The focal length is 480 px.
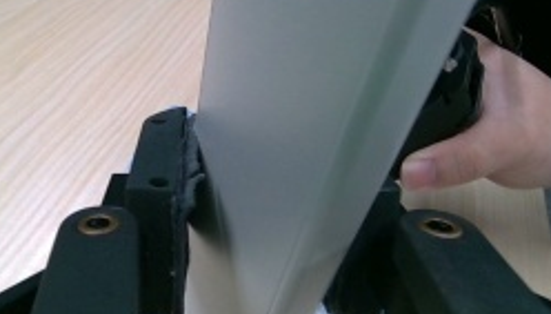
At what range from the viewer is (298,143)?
65 mm

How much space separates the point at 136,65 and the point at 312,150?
1.224 feet

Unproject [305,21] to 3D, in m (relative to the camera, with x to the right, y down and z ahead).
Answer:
(0.004, -0.018, 0.063)

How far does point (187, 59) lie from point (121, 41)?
68 mm

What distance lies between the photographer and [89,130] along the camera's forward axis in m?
0.339

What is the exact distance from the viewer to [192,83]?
397 mm

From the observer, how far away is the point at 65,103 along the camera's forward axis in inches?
14.00

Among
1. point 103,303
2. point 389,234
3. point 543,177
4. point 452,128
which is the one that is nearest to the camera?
point 103,303

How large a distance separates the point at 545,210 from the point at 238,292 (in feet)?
1.085

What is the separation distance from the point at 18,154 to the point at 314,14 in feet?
1.015

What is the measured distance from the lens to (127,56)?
41.2 centimetres

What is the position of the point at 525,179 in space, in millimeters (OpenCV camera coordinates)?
(129, 11, 275)

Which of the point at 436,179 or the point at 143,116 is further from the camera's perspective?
the point at 143,116

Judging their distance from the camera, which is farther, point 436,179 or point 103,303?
point 436,179

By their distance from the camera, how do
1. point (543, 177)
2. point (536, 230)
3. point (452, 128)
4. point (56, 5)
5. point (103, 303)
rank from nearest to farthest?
point (103, 303), point (452, 128), point (543, 177), point (536, 230), point (56, 5)

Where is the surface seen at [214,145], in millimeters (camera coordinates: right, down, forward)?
(-13, -2, 97)

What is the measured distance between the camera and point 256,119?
3.06 inches

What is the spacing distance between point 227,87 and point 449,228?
4.4 centimetres

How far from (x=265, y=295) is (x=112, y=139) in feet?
0.940

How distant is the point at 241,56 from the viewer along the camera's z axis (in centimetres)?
8.4

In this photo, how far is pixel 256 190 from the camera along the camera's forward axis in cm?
7.8

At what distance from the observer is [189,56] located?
16.76 inches

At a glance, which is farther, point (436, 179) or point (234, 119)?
point (436, 179)
